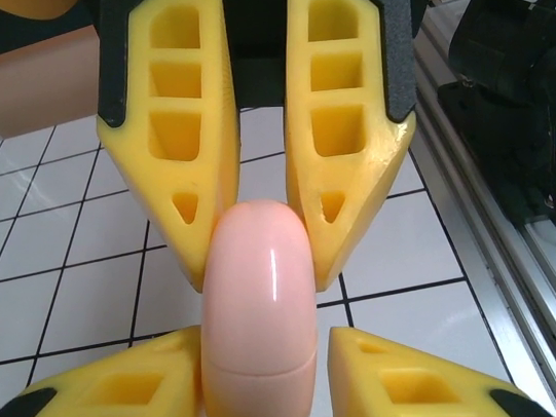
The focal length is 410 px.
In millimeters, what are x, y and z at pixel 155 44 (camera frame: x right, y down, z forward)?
(-27, -36, 86)

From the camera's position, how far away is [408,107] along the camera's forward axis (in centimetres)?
8.2

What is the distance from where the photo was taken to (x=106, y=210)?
0.493m

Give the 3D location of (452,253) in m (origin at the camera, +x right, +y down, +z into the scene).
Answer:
(0.150, 0.038, 0.353)

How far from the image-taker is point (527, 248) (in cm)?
34.8

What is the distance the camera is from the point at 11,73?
0.643 m

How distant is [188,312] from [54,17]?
50.1cm

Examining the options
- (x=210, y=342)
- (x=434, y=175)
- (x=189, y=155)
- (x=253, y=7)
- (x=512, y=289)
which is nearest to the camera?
(x=210, y=342)

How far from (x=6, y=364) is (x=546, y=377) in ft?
1.517

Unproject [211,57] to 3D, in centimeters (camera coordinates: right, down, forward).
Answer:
(-1.4, -3.2, 8.3)

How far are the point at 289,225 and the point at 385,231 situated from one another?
0.324 metres

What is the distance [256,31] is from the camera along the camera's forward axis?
123 mm

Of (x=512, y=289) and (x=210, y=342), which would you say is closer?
(x=210, y=342)

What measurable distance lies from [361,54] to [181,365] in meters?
0.070

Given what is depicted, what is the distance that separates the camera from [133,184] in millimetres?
80

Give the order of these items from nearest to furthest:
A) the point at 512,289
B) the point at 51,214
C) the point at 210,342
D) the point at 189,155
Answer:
the point at 210,342, the point at 189,155, the point at 512,289, the point at 51,214

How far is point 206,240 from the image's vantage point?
7.7 centimetres

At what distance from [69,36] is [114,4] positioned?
0.635m

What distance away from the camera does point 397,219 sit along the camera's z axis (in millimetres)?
388

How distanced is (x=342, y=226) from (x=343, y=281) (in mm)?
291

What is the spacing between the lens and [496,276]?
342 mm

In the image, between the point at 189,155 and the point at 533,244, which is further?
the point at 533,244

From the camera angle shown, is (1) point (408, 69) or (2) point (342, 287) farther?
(2) point (342, 287)
